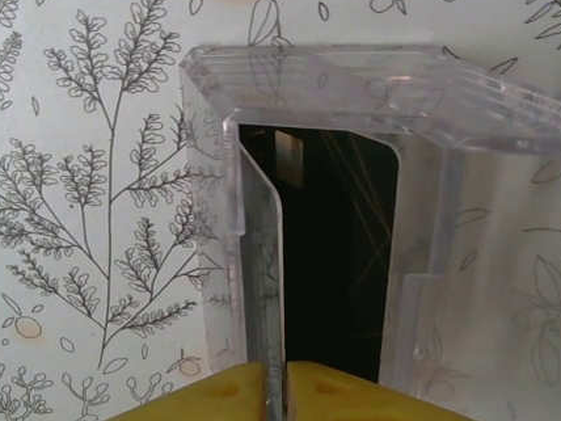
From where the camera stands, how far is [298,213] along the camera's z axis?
0.094 metres

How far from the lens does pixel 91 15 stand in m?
0.120

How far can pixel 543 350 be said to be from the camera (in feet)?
0.528

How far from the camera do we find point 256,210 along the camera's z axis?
8.7 centimetres

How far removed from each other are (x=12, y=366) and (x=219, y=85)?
0.447ft

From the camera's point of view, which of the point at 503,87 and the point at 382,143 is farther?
the point at 503,87

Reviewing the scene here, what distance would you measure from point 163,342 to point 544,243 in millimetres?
119

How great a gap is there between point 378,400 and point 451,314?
8.9 centimetres

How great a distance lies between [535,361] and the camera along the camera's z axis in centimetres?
16.3

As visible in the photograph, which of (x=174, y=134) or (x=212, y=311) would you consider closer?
(x=174, y=134)

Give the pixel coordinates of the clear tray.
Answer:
(530,126)

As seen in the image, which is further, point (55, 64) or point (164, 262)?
point (164, 262)

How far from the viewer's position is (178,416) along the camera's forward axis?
72mm

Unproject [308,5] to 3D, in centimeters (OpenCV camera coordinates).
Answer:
(0.6, -4.7, 11.7)

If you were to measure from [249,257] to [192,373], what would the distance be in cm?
9.7

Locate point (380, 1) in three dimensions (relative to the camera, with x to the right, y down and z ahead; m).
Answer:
(0.023, -0.048, 0.116)

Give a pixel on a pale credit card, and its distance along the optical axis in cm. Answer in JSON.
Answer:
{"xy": [261, 270], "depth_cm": 9.4}

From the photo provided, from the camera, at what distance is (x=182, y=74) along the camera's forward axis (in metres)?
0.121

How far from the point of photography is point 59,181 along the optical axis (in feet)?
0.465
